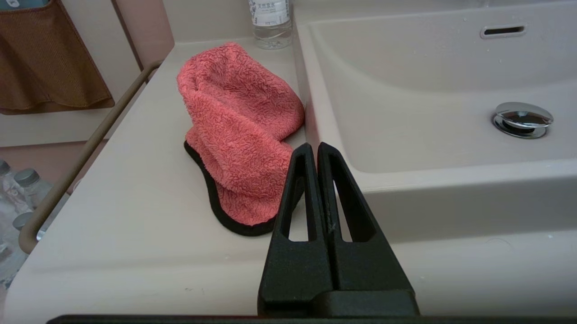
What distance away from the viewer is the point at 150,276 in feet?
0.65

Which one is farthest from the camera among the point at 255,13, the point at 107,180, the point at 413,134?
the point at 255,13

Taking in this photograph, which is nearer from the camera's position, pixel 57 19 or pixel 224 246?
pixel 224 246

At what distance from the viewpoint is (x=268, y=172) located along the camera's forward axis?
200 millimetres

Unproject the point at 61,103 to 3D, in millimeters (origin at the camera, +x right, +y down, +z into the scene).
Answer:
(-453, -124, 583)

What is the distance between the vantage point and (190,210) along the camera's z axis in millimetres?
239

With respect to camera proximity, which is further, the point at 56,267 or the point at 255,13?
the point at 255,13

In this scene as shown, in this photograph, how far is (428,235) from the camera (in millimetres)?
191

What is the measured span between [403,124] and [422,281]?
0.838ft

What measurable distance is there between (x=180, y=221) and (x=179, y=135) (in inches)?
4.89

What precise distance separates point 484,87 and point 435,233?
370 mm

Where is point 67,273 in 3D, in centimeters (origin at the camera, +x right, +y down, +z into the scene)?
(-15.4, 7.6, 20.3)

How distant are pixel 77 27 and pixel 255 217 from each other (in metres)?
0.53

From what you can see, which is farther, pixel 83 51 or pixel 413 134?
pixel 83 51

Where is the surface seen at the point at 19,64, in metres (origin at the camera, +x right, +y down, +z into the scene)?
(-0.479, -0.180, 0.520)

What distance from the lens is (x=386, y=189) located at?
16.7 cm

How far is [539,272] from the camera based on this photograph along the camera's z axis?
0.18 meters

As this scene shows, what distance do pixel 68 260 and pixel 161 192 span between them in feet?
0.26

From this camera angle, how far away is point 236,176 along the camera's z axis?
20.1cm

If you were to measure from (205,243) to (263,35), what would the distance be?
0.40 m

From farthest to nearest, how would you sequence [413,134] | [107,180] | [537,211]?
[413,134] > [107,180] > [537,211]

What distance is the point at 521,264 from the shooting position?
182mm

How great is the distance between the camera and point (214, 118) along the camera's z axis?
0.20m
